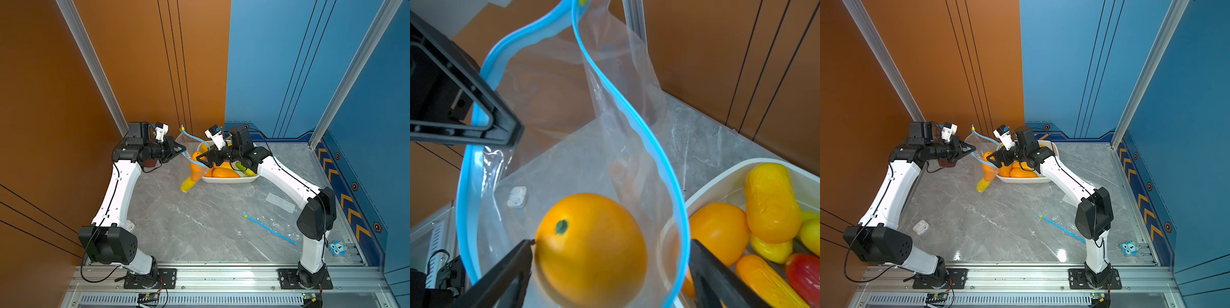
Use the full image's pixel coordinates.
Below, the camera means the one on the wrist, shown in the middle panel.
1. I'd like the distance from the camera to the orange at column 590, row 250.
8.7 cm.
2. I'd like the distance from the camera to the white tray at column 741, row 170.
31.3 cm.
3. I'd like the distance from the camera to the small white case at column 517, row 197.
50.8 cm.
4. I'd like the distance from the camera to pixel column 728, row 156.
41.3 cm.
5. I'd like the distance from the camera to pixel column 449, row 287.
39.1 cm.
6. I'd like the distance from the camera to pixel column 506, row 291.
7.2 cm.
